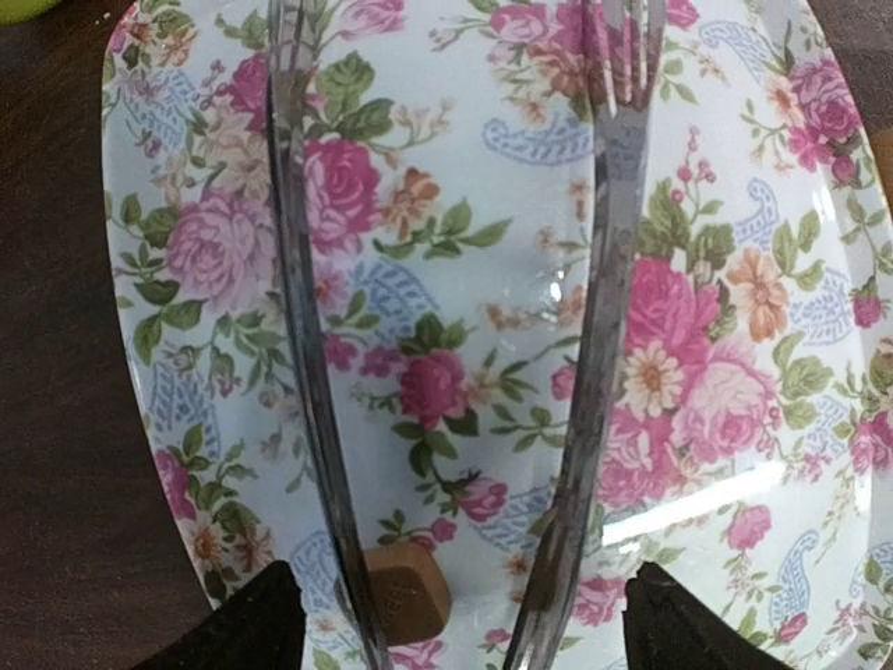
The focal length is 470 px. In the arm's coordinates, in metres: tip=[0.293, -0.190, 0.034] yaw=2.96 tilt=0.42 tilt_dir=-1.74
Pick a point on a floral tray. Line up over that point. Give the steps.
Floral tray: at (748, 461)
Where the gripper would land: (464, 555)
Gap right in the image ≈ 0.078 m
Gap up in the image ≈ 0.022 m
Image right, in the arm's axes = (cos(yaw), sin(yaw)) = (cos(2.96), sin(2.96)) = (-0.984, 0.181)
Image up, in the arm's axes = (-sin(yaw), cos(yaw)) = (-0.181, -0.984)
Move = gap right × image right + gap up × image up = 0.078 × (-0.984, 0.181) + 0.022 × (-0.181, -0.984) = (-0.081, -0.008) m
Target = tip + move = (0.293, -0.190) + (-0.081, -0.008) = (0.212, -0.198) m
Length of the move = √((-0.081)² + (-0.008)²) = 0.081 m
Lined up before moving (within 0.02 m)? 0.081 ≥ 0.02, so no
